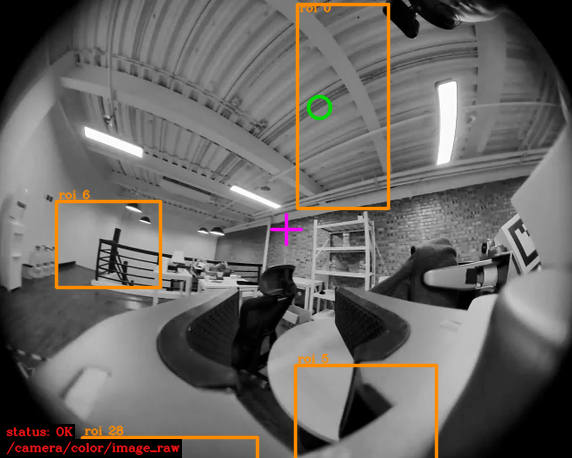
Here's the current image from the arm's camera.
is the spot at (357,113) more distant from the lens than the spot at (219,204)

no

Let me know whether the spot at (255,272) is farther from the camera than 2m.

yes

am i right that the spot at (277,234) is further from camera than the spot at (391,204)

yes

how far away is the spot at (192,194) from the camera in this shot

3.30m

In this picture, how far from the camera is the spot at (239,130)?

1.63m

